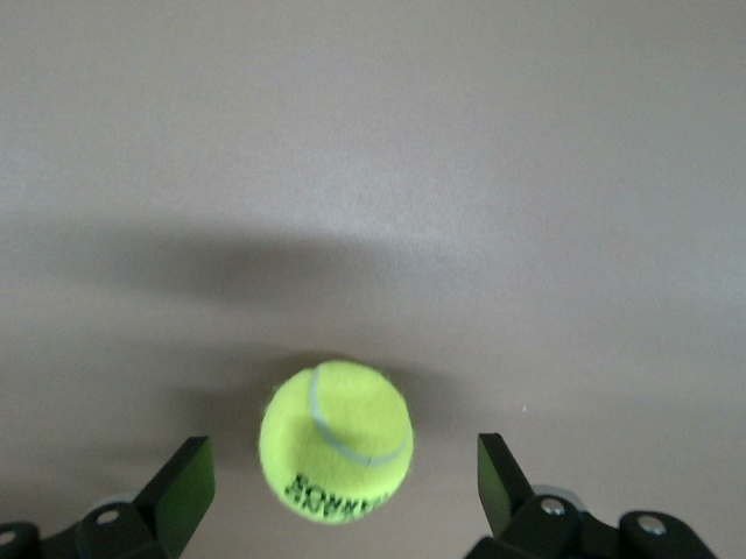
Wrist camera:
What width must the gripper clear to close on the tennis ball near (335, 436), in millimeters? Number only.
66

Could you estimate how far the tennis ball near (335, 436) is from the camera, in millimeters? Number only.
178

